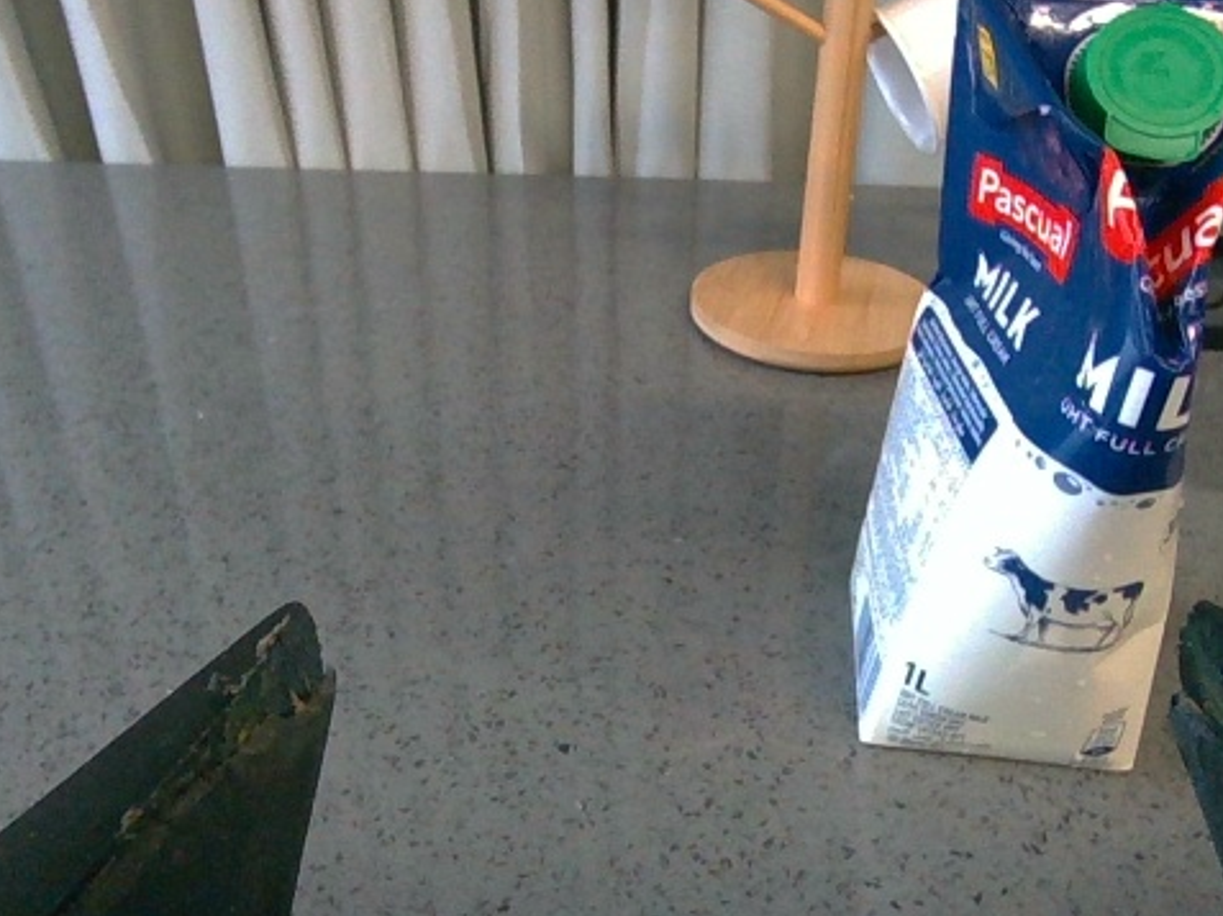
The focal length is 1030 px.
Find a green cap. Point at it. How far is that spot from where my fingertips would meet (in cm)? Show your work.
Where the fingertips would meet: pixel (731, 619), depth ≈ 10.2 cm
Green cap: pixel (1157, 73), depth ≈ 20.0 cm
Forward = object depth − fingertip depth = 20.0 − 10.2 = 9.8 cm
Right of the fingertips ≈ 9.2 cm
Down from the fingertips ≈ -8.6 cm
Straight-line distance = √(forward² + right² + down²) = √(9.8² + 9.2² + (-8.6)²) = 16.0 cm
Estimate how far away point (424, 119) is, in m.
0.714
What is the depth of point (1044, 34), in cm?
20.9
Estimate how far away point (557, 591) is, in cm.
33.9
